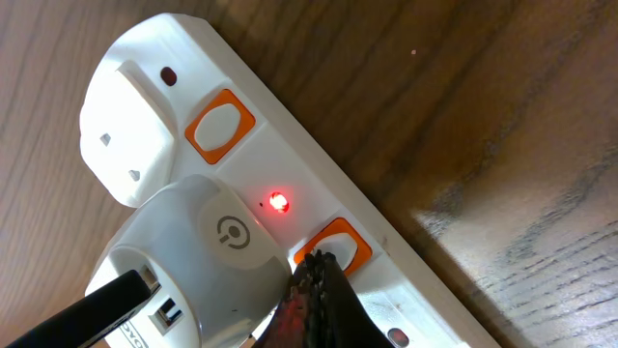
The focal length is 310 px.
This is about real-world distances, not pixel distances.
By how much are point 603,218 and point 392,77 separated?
2.69 inches

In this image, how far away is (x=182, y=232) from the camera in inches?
2.90

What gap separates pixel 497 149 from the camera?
0.291 feet

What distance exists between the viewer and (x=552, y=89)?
7.9 centimetres

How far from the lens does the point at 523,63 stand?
3.16 inches

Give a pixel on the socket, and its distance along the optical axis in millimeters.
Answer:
(323, 168), 102 millimeters

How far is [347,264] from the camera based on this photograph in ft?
0.32

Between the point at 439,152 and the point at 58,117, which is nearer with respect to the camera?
the point at 439,152

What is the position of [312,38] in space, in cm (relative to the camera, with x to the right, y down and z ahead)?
(0.2, -4.4, 10.2)

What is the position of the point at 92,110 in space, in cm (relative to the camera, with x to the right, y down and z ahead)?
(-7.9, -2.3, 11.5)

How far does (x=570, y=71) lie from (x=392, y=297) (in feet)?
0.25

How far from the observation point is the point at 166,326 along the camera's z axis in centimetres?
8.2

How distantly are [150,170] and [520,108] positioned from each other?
0.12m

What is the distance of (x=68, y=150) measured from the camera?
0.18m

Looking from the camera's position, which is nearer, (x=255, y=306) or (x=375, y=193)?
(x=255, y=306)

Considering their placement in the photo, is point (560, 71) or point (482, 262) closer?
point (560, 71)

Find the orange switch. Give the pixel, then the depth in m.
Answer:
[343,243], 0.096 m

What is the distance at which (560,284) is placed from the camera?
92 mm

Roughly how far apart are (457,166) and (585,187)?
3.2cm
